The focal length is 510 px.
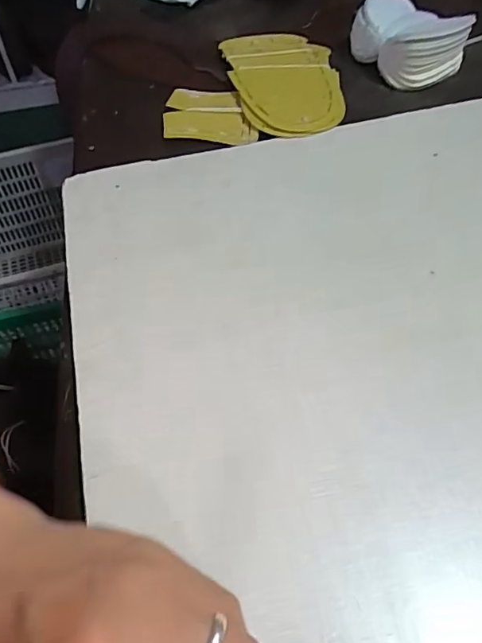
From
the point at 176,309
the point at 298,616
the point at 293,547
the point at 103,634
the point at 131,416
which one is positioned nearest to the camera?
the point at 103,634

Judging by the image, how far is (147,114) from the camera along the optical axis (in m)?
0.528

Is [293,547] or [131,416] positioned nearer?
[293,547]

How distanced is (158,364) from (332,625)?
0.523 feet

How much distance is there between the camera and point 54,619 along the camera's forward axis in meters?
0.160

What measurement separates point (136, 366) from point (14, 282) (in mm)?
780

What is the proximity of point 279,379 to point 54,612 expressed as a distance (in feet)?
0.558

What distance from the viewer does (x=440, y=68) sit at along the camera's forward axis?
0.492 meters

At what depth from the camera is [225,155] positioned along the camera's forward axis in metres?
0.423

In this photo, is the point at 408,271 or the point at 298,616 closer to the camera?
the point at 298,616

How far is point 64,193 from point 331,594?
329 mm

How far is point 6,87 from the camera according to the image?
6.059 feet

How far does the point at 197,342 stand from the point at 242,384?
3.9 centimetres

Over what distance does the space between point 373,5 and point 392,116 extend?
15.8 centimetres

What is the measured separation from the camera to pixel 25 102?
185.8cm

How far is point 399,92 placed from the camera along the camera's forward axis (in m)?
0.489

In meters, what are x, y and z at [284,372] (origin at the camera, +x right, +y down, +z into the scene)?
(0.026, 0.030, 0.302)

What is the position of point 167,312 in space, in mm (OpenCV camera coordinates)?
(-47, -6, 321)

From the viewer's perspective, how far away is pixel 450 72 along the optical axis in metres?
0.503

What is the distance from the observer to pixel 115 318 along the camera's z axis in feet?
1.045

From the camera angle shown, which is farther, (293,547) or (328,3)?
(328,3)

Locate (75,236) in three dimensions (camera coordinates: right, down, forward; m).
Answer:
(-0.119, -0.061, 0.362)

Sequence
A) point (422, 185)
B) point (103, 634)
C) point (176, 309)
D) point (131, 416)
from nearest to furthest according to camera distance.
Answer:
1. point (103, 634)
2. point (131, 416)
3. point (176, 309)
4. point (422, 185)
